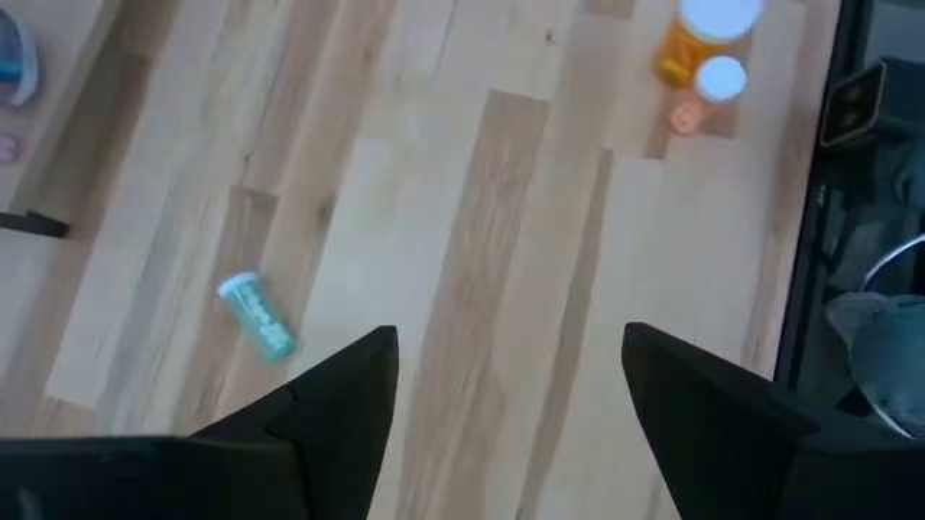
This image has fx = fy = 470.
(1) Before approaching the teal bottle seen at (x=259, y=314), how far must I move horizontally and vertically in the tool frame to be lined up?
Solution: To line the gripper up with the teal bottle seen at (x=259, y=314) in its own frame, it should move 155 millimetres to the left and 88 millimetres down.
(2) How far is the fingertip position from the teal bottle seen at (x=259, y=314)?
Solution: The gap from the gripper tips to the teal bottle seen at (x=259, y=314) is around 265 millimetres.
